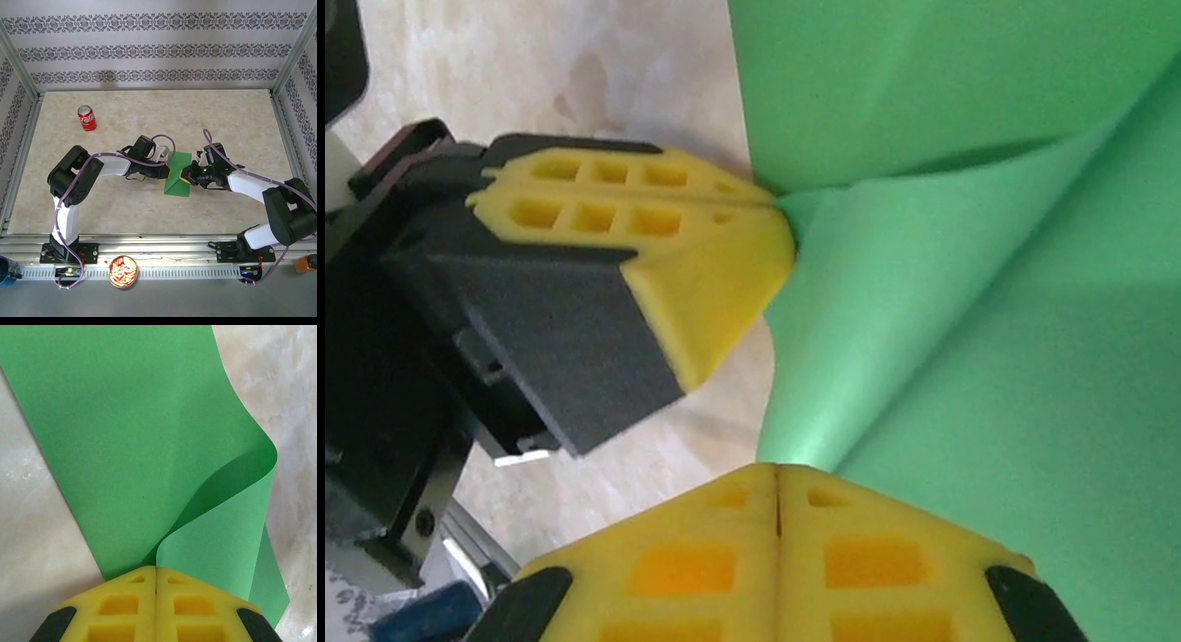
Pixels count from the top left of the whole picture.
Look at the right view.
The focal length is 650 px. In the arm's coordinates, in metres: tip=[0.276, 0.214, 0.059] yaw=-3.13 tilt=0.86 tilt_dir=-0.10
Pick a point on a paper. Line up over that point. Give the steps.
Paper: at (1018, 64)
Spot straight below the gripper: (967, 376)
Offset right in the image ≈ 0.002 m
Offset up in the image ≈ 0.058 m
Image right, in the arm's axes = (cos(yaw), sin(yaw)) = (cos(-3.13), sin(-3.13)) = (-1.000, -0.012)
Image up, in the arm's axes = (-sin(yaw), cos(yaw)) = (0.012, -1.000)
Move = offset right × image right + offset up × image up = 0.002 × (-1.000, -0.012) + 0.058 × (0.012, -1.000) = (-0.001, -0.058) m
Target = tip + move = (0.276, 0.214) + (-0.001, -0.058) = (0.275, 0.156) m
Distance to move = √((-0.001)² + (-0.058)²) = 0.058 m
Lined up before the move (within 0.02 m)? 0.058 ≥ 0.02, so no
